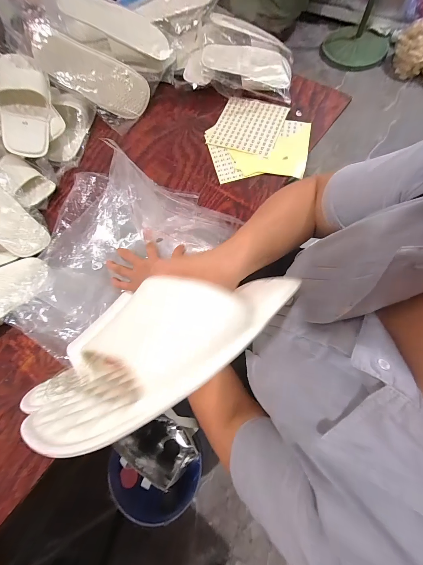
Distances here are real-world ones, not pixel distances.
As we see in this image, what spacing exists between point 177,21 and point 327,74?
160.8 centimetres

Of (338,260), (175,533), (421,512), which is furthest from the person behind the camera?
(175,533)

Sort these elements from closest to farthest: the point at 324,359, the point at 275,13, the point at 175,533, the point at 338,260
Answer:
the point at 324,359
the point at 338,260
the point at 175,533
the point at 275,13

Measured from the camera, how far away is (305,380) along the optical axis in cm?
21.5

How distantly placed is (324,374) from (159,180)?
51.4 centimetres

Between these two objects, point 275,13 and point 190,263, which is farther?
point 275,13

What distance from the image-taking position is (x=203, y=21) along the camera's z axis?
637 mm

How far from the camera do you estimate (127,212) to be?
47.9 centimetres

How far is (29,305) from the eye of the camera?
0.421 meters

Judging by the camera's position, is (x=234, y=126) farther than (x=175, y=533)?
No

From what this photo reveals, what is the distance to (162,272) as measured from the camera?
209mm

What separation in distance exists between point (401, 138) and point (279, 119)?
5.136 feet

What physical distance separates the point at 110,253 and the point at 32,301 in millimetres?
163

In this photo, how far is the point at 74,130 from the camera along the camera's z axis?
601 mm

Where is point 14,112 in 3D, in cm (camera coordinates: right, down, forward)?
(-44.4, -38.3, 54.4)

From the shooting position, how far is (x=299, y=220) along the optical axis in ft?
1.084

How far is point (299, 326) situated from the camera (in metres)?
0.257

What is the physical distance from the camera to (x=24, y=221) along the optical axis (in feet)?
1.602

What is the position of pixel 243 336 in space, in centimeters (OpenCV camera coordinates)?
(2.2, 3.8, 16.5)

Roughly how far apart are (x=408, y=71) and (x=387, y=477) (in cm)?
241.6

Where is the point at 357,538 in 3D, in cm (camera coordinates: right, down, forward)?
(8.7, 15.2, 13.4)

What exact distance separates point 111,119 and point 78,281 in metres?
0.460

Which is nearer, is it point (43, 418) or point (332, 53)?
point (43, 418)
